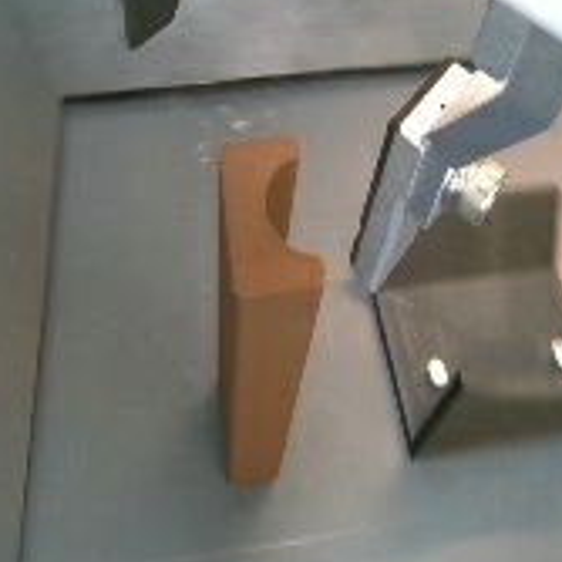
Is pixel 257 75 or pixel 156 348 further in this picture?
pixel 257 75

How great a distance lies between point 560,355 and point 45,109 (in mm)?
352

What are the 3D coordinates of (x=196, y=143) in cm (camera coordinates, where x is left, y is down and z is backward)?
(6.2, -7.6, -38.0)

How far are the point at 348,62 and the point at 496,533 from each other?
25.8 centimetres

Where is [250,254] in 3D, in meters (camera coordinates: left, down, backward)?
(0.010, -0.006, -0.166)

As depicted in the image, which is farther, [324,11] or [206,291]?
[324,11]

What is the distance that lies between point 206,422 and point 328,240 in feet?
0.403

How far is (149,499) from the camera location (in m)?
0.278

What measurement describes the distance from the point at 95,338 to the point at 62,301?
0.100 feet

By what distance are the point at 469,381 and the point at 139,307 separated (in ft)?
0.614

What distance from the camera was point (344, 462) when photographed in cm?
29.9

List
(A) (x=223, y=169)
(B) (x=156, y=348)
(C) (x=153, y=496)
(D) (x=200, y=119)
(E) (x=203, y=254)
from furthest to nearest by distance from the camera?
(D) (x=200, y=119) > (E) (x=203, y=254) > (B) (x=156, y=348) > (C) (x=153, y=496) > (A) (x=223, y=169)

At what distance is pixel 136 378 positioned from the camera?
304mm

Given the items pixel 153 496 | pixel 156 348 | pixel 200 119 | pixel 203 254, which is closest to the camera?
pixel 153 496

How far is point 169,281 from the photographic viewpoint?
332mm

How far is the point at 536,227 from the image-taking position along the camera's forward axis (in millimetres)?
347

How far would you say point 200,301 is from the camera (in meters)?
0.329

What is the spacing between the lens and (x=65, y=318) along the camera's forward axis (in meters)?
0.313

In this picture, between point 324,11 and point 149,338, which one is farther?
point 324,11

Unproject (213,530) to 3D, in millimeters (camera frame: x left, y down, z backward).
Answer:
(35, 96, -277)

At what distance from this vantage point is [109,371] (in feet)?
0.996

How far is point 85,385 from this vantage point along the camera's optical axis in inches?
11.74

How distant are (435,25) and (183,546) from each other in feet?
1.105
